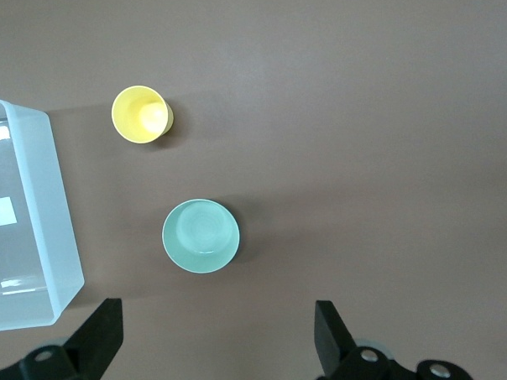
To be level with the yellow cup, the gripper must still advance 36 centimeters.
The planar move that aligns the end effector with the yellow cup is 15 centimeters to the left and 14 centimeters up.
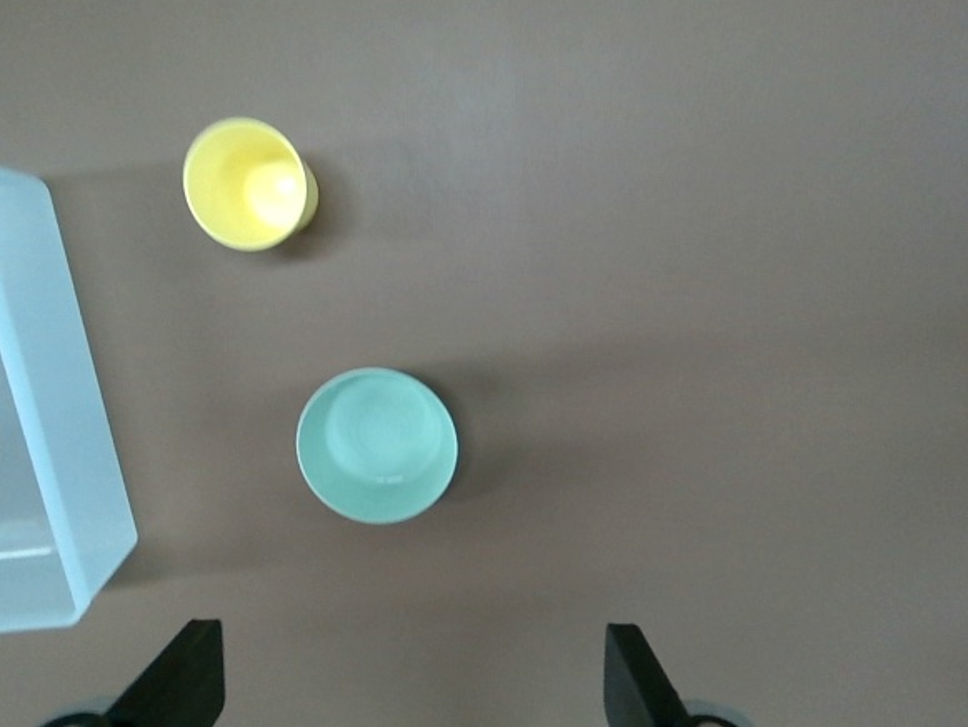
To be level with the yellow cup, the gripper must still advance 32 centimeters.
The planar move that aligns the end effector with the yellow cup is 14 centimeters to the left and 18 centimeters up.
